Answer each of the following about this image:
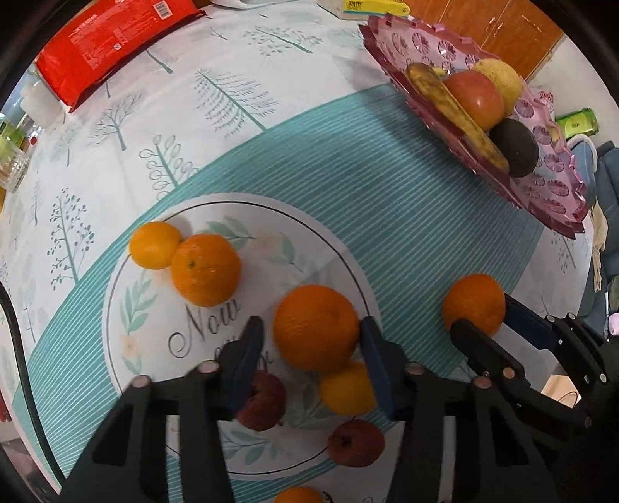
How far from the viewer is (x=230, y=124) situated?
0.17 metres

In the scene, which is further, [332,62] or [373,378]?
[332,62]

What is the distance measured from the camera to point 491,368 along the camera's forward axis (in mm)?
81

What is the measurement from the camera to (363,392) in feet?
0.35

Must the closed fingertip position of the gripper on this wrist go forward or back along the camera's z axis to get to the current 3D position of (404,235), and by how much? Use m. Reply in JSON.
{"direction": "forward", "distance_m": 0.022}

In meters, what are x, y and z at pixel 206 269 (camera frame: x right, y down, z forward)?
(-0.050, 0.003, 0.109)

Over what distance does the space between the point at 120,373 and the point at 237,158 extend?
18.6 cm

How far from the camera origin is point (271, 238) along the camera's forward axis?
148mm

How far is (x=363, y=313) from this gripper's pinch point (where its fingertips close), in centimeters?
3.6

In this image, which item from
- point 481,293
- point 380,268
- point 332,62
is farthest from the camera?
point 332,62

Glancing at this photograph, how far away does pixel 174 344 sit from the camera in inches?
5.15

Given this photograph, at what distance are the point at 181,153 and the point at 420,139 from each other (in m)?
0.20

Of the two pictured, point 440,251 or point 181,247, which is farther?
point 440,251

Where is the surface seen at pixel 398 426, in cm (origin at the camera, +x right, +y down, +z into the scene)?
(6.2, 11.2, 12.7)

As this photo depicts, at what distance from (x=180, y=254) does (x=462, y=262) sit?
186 millimetres

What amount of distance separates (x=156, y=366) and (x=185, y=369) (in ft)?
0.08

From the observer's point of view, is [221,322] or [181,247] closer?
[181,247]

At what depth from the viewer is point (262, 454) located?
119 mm

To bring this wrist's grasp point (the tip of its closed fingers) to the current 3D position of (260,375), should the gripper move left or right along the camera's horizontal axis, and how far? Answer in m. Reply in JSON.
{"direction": "left", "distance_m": 0.025}

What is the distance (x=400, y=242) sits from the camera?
0.497 feet

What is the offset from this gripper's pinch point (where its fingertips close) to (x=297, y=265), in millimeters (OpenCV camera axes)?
(-6, -33, 15)

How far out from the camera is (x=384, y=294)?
0.474 ft

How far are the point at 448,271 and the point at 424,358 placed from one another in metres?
0.06

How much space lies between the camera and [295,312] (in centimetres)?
10.7

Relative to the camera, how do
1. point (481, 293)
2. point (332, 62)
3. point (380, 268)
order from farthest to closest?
point (332, 62)
point (380, 268)
point (481, 293)

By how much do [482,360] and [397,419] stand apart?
0.06 metres

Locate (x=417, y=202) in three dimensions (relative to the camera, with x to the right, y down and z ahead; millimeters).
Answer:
(81, -44, 158)
